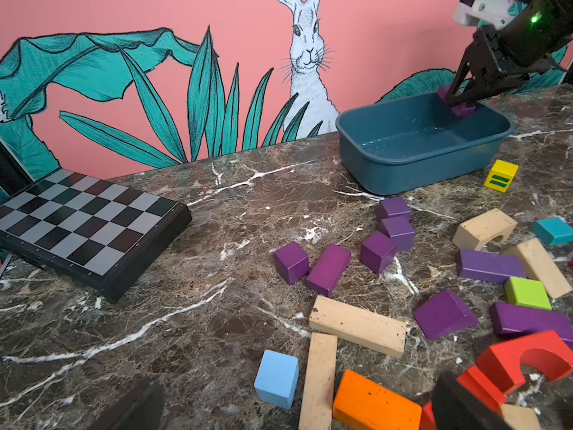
Question: Suppose one were moved onto the camera's line of sight to the other, both keeping their distances. Which of the orange block at (375, 411) or the tan block at (493, 225) would do the blocking?
A: the tan block B: the orange block
Answer: B: the orange block

Question: From the camera's view, which side of the orange block at (375, 411) should I push, right or left, to slide it toward the tan block at (493, 225)?
A: right B: left
Answer: B: left

Question: From the viewpoint of someone looking out from the camera, is the orange block at (375, 411) on their right or left?
A: left B: right
Answer: B: right

Question: If a robot cleared objects in order of distance from the camera, nearest first, would the orange block at (375, 411) be cleared before the tan block at (493, 225)?
A: yes B: no
Answer: A: yes

Question: If a person described the tan block at (493, 225) as being to the left of the light blue cube at (274, 384) here, did they get it right?
A: yes B: no
Answer: B: no

